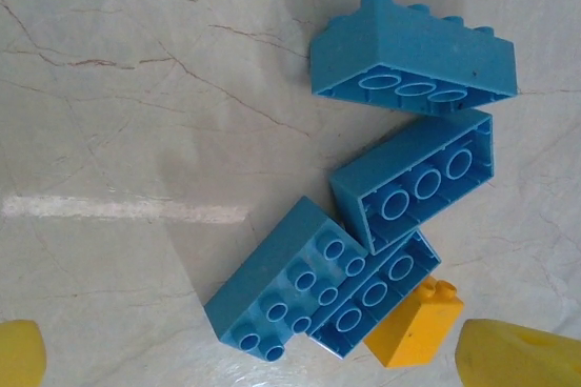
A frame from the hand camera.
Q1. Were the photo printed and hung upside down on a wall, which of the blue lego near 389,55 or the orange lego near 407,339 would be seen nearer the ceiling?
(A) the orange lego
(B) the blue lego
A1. (A) the orange lego

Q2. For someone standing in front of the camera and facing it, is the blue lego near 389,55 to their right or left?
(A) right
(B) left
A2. (B) left

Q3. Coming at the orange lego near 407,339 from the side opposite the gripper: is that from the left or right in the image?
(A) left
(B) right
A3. (B) right

